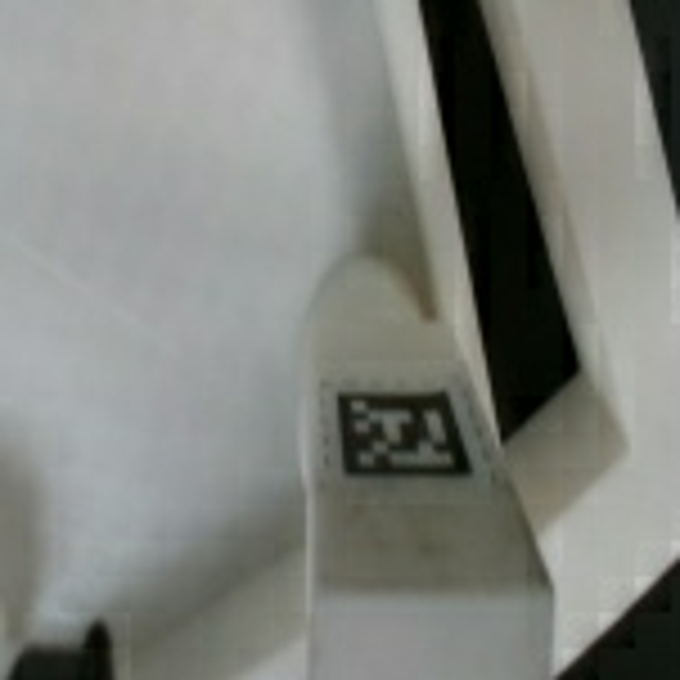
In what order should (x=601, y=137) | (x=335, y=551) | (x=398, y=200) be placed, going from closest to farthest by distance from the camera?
(x=335, y=551), (x=601, y=137), (x=398, y=200)

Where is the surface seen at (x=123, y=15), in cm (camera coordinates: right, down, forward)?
(-4.7, -4.0, 15.5)

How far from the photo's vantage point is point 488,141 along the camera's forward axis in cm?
16.5

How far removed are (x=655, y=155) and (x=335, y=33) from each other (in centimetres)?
6.9

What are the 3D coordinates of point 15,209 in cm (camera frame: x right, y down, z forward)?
(-7.3, -1.7, 16.1)

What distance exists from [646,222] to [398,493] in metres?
0.074

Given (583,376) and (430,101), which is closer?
(430,101)

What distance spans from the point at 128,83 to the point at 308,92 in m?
0.040

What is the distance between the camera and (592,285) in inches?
5.78

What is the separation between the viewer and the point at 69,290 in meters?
0.165

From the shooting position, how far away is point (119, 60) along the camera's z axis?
157 millimetres

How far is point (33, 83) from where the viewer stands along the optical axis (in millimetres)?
157

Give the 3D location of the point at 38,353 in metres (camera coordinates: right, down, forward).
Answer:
(-0.070, 0.002, 0.167)

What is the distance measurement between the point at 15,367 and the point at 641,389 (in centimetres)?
14.1

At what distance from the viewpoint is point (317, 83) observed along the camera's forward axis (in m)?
0.160

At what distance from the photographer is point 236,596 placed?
6.94 inches

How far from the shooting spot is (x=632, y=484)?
6.08 inches

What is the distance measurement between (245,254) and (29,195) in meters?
0.048

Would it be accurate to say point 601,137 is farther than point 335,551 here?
Yes

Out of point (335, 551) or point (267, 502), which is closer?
point (335, 551)

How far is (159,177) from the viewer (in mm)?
162

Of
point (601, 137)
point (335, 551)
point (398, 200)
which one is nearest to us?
point (335, 551)

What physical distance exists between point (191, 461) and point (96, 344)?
0.027 meters
